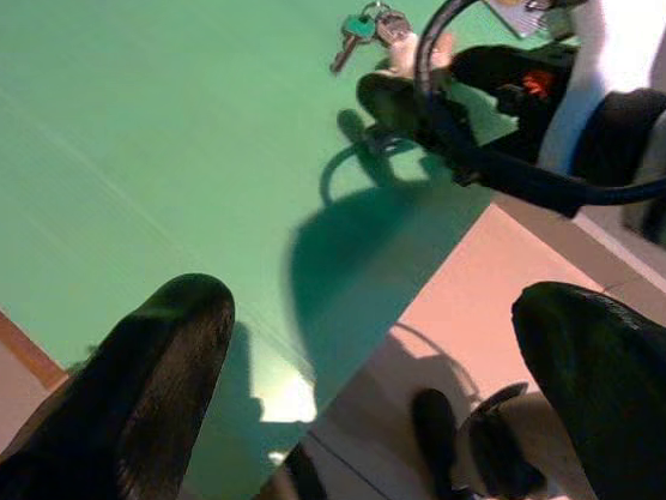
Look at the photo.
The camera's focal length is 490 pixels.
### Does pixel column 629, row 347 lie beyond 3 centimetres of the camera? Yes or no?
yes

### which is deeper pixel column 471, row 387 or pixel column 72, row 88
pixel column 471, row 387

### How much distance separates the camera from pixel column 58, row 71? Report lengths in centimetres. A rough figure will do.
26 centimetres

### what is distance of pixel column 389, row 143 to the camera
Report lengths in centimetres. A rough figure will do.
28 centimetres

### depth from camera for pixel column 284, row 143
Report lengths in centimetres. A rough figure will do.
27 centimetres

